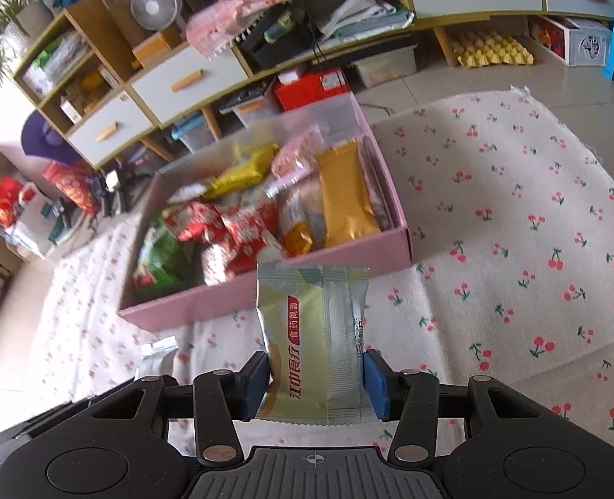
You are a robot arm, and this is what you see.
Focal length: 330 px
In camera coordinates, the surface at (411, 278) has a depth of 22 centimeters.
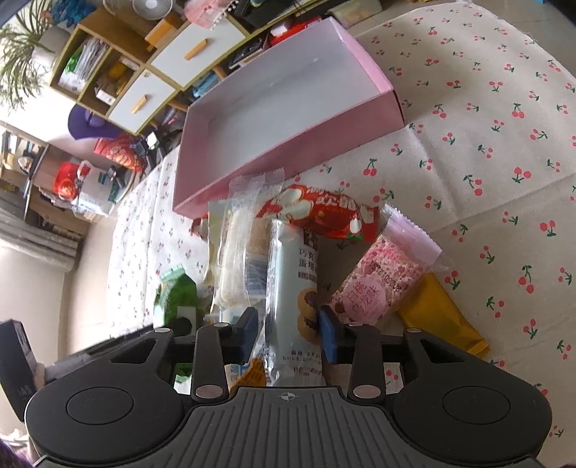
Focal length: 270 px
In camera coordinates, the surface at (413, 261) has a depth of 14 centimeters.
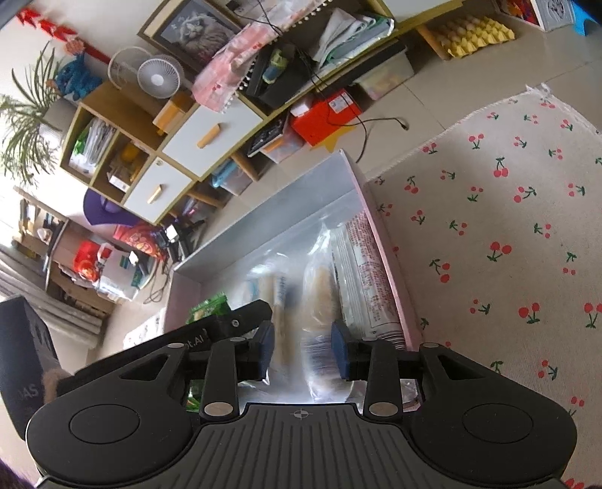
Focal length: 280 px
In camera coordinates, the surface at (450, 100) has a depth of 61 centimeters.
